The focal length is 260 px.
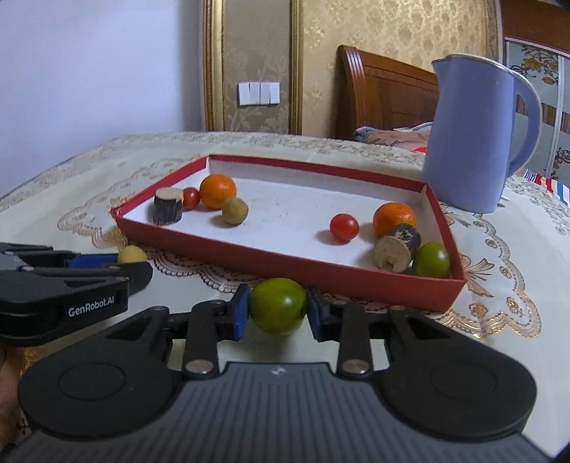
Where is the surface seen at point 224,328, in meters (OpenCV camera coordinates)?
(-0.019, 0.038, 0.092)

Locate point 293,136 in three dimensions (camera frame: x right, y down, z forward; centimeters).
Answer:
(4.0, -22.1, 63.8)

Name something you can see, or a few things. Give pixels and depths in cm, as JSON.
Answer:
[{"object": "tall blue jug", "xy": [477, 134], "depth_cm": 28.0}, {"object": "green fruit", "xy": [278, 305], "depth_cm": 12.5}]

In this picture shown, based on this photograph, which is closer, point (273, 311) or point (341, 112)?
point (273, 311)

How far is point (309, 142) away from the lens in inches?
23.46

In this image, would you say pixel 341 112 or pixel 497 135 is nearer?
pixel 497 135

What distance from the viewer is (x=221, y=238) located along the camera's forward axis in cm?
25.9

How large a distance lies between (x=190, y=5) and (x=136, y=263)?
3.537 feet

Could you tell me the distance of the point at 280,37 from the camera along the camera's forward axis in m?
0.88

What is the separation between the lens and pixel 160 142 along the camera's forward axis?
2.077 feet

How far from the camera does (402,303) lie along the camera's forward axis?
17.7 centimetres

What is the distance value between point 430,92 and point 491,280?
1.64m

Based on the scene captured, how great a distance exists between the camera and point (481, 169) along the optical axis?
0.29 meters

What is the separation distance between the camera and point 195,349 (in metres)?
0.06

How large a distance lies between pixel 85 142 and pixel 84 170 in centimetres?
47.7

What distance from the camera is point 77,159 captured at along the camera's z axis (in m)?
0.57

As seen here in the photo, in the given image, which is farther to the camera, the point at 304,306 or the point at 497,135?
the point at 497,135

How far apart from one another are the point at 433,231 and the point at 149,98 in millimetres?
1023
